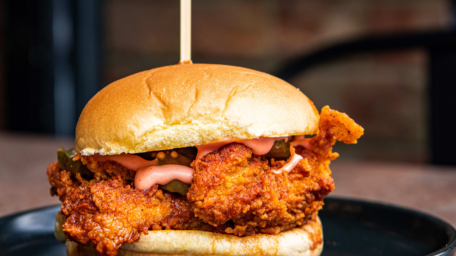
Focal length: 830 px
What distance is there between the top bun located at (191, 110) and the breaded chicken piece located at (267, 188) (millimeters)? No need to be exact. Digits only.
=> 46
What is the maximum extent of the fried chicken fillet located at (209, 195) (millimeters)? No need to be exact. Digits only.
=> 132
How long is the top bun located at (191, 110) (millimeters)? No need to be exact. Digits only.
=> 97
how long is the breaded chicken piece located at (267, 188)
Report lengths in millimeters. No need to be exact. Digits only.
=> 79
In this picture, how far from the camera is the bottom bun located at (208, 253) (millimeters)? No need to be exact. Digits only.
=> 351
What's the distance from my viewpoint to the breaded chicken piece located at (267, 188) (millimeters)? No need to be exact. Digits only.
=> 352
